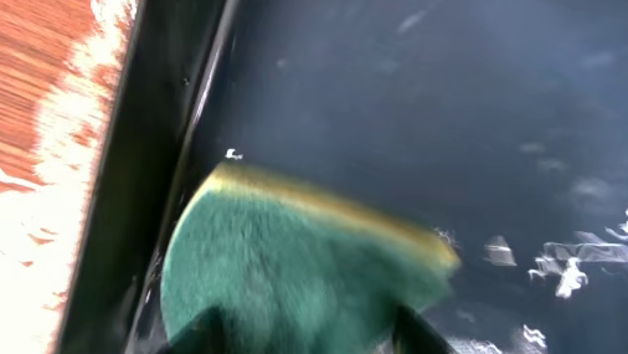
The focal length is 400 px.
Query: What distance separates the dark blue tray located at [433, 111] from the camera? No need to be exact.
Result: Roughly 4 inches.
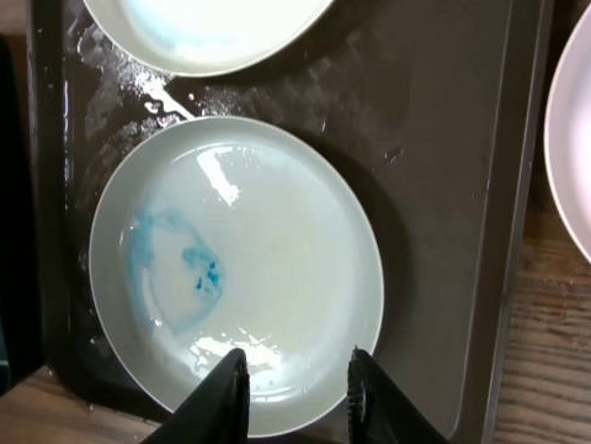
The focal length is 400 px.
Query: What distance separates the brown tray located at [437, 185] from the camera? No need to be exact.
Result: Roughly 8 inches.
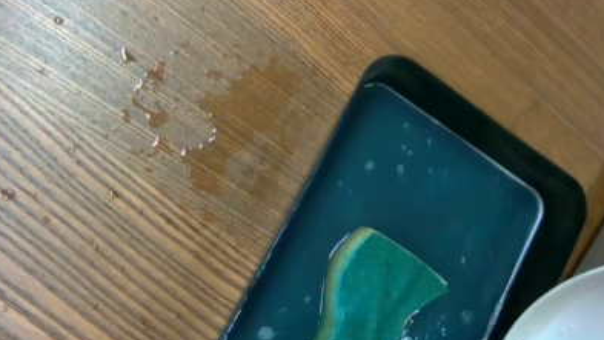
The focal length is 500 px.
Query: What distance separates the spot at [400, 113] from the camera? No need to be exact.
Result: Roughly 13 inches.
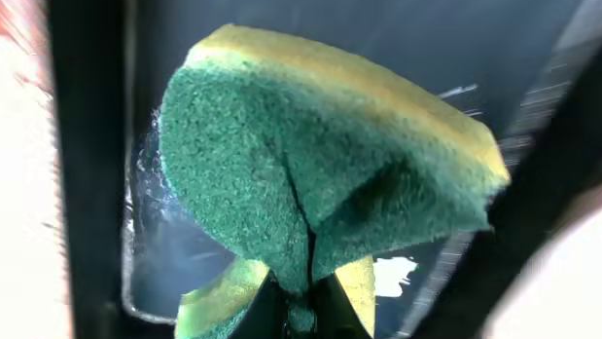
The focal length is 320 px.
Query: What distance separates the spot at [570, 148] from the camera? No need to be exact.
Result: Roughly 5 inches.
